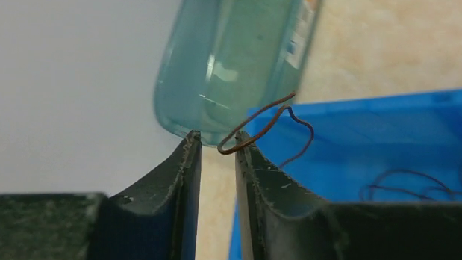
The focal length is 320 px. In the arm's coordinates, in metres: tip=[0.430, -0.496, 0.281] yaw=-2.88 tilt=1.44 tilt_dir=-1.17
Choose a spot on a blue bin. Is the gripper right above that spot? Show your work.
Blue bin: at (420, 131)
Spot straight below the gripper: (417, 207)
Gap right in the picture: about 0.033 m
Gap up in the picture: about 0.051 m
Picture right, in the arm's axes = (cos(yaw), sin(yaw)) = (cos(-2.88), sin(-2.88)) = (-0.966, -0.259)
Picture up, in the arm's axes = (-sin(yaw), cos(yaw)) = (0.259, -0.966)
Move = gap right * picture right + gap up * picture up = 0.033 * (-0.966, -0.259) + 0.051 * (0.259, -0.966) = (-0.019, -0.058) m
Target = tip + move = (0.430, -0.496) + (-0.019, -0.058) = (0.411, -0.554) m
Length of the move = sqrt((-0.019)^2 + (-0.058)^2) = 0.061 m
Lined up (within 0.02 m)? 0.061 >= 0.02, so no
